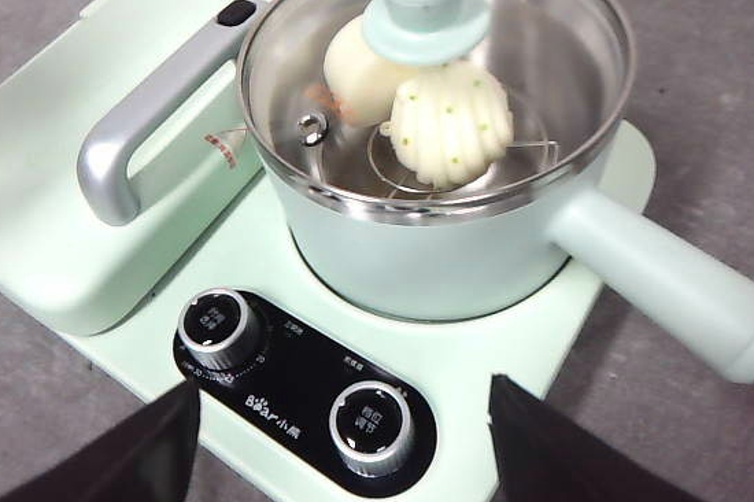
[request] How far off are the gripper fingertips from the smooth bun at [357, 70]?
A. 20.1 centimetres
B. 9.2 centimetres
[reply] A.
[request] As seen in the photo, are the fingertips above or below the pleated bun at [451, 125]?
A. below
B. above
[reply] A.
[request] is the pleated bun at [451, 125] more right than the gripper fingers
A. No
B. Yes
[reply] B.
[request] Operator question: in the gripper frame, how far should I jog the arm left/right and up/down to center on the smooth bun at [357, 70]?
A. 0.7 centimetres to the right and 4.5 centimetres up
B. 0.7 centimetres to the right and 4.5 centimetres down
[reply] A.
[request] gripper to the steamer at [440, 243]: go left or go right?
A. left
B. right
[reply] B.
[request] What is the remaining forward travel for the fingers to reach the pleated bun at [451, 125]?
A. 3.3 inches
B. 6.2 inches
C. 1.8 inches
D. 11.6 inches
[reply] B.
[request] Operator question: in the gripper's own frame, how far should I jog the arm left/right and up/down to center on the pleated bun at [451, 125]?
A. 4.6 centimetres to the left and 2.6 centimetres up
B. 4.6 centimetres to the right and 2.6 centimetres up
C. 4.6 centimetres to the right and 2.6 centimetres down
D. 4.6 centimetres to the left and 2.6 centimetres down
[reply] B.
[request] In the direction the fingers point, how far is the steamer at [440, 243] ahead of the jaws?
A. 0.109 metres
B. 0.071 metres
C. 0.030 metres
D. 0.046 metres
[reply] A.
